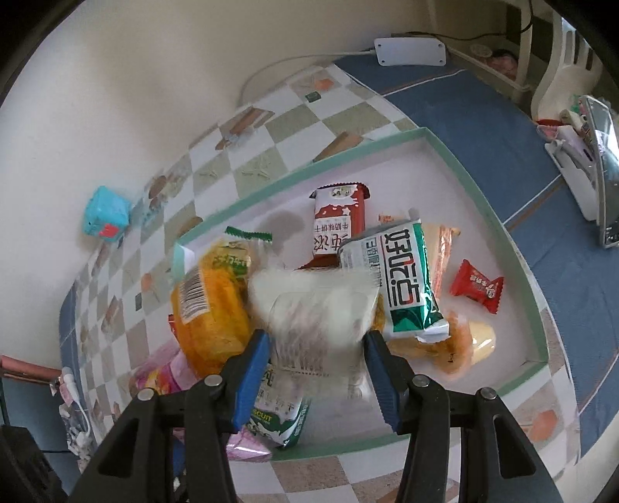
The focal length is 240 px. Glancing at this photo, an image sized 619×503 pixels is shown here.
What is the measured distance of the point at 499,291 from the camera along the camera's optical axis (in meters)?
0.14

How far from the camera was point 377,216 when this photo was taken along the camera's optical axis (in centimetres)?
20.0

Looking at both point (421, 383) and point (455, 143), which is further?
point (455, 143)

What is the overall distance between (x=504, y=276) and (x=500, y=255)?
0.057 ft

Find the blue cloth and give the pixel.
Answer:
(503, 155)

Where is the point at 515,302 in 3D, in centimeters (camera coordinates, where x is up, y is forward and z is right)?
(-2.4, 13.8, 16.1)

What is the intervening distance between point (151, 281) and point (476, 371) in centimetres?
38.5

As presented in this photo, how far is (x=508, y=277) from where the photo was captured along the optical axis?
143 mm

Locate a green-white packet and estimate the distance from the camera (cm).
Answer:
(406, 279), 11.7 cm

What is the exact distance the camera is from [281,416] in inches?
6.03

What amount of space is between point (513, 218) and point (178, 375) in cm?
29.2

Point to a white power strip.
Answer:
(410, 50)

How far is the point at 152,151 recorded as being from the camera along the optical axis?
32.1 cm

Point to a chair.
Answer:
(561, 77)

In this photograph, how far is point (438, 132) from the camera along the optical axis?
205 mm

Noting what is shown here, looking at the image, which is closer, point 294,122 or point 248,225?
point 248,225

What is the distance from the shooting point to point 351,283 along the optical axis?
12.9 cm

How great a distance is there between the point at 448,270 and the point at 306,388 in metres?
0.14

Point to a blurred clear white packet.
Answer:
(317,306)

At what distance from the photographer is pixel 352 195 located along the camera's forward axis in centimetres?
18.4

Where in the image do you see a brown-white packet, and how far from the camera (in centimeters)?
(337, 221), 18.2 centimeters

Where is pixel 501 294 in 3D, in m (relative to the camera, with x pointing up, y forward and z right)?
(-0.018, 0.147, 0.151)
